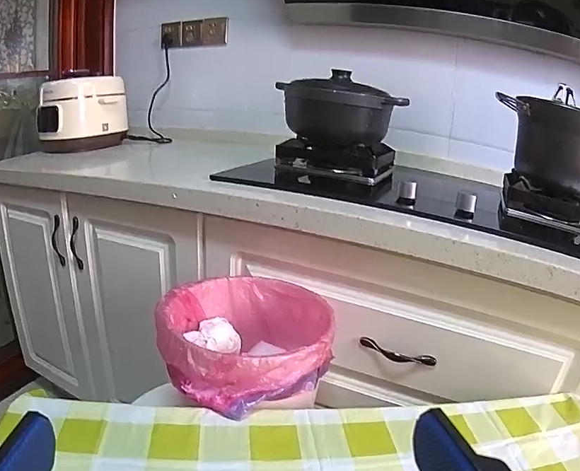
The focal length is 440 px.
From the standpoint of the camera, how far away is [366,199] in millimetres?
694

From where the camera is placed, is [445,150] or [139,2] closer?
[445,150]

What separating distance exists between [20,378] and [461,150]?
1629 millimetres

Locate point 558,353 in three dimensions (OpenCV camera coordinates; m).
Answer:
(0.415, 0.161, 0.557)

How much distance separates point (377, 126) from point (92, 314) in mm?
786

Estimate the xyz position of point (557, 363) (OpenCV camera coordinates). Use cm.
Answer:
(41.6, 17.7, 55.8)

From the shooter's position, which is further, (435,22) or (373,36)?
(373,36)

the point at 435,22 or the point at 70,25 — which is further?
the point at 70,25

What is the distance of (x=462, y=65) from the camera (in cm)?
101.6

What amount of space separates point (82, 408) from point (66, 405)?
0.024 metres

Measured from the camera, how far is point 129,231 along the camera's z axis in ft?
2.782

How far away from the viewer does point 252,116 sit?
4.250 feet

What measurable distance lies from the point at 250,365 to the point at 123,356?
622 mm

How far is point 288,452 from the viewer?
0.439m

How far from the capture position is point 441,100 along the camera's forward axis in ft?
3.502

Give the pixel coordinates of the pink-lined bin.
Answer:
[245,338]

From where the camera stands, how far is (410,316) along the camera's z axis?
0.647m

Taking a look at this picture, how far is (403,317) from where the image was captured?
2.141 ft
